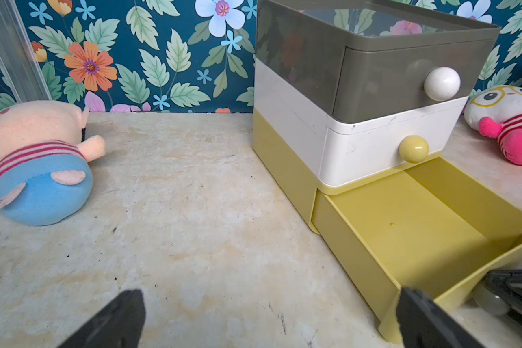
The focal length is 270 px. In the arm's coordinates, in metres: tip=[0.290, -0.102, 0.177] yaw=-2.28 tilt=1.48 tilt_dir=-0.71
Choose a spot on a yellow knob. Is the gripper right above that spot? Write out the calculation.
Yellow knob: at (414, 148)
Where the gripper would land: below the image
Error right in the image: about 0.149 m
Error up in the image: about 0.187 m
Image right, in the arm's axes = (cos(yaw), sin(yaw)) = (cos(-2.28), sin(-2.28)) = (-0.651, -0.759)
Image up, in the arm's axes = (-sin(yaw), cos(yaw)) = (0.759, -0.651)
Move = error right * image right + error up * image up = 0.149 * (-0.651, -0.759) + 0.187 * (0.759, -0.651) = (0.045, -0.235) m
Goal = tip + move = (0.290, -0.102) + (0.045, -0.235) = (0.335, -0.337) m
Length of the move = sqrt(0.045^2 + (-0.235)^2) = 0.239 m
Lined up (within 0.02 m)? 0.239 >= 0.02, so no
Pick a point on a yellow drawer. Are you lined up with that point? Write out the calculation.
Yellow drawer: at (420, 229)
Where the gripper would land: below the image
Error right in the image: about 0.194 m
Error up in the image: about 0.185 m
Image right, in the arm's axes = (cos(yaw), sin(yaw)) = (cos(-2.28), sin(-2.28)) = (-0.651, -0.759)
Image up, in the arm's axes = (-sin(yaw), cos(yaw)) = (0.759, -0.651)
Move = error right * image right + error up * image up = 0.194 * (-0.651, -0.759) + 0.185 * (0.759, -0.651) = (0.014, -0.268) m
Goal = tip + move = (0.290, -0.102) + (0.014, -0.268) = (0.304, -0.370) m
Length of the move = sqrt(0.014^2 + (-0.268)^2) = 0.268 m
Lined up (within 0.02 m)? 0.268 >= 0.02, so no
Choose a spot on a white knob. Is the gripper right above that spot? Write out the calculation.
White knob: at (441, 82)
Where the gripper would land: below the image
Error right in the image: about 0.147 m
Error up in the image: about 0.183 m
Image right, in the arm's axes = (cos(yaw), sin(yaw)) = (cos(-2.28), sin(-2.28)) = (-0.651, -0.759)
Image up, in the arm's axes = (-sin(yaw), cos(yaw)) = (0.759, -0.651)
Move = error right * image right + error up * image up = 0.147 * (-0.651, -0.759) + 0.183 * (0.759, -0.651) = (0.043, -0.231) m
Goal = tip + move = (0.290, -0.102) + (0.043, -0.231) = (0.333, -0.333) m
Length of the move = sqrt(0.043^2 + (-0.231)^2) = 0.235 m
Lined up (within 0.02 m)? 0.235 >= 0.02, so no
